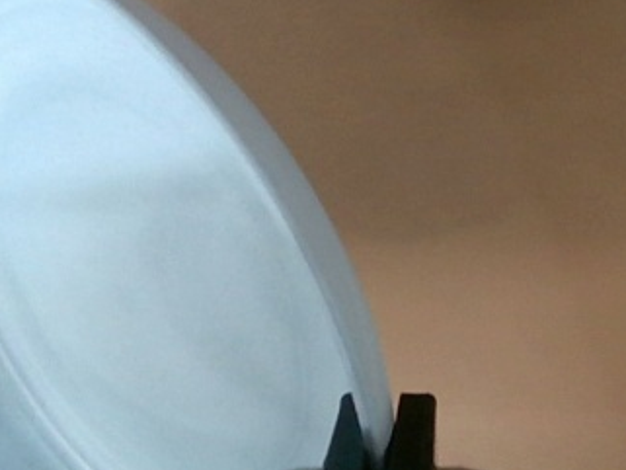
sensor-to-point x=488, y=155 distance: 37 centimetres
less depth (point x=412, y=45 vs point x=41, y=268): point x=41, y=268
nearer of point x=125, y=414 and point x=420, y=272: point x=125, y=414
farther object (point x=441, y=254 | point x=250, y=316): point x=441, y=254
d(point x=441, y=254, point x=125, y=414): 22 centimetres
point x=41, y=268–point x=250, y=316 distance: 7 centimetres
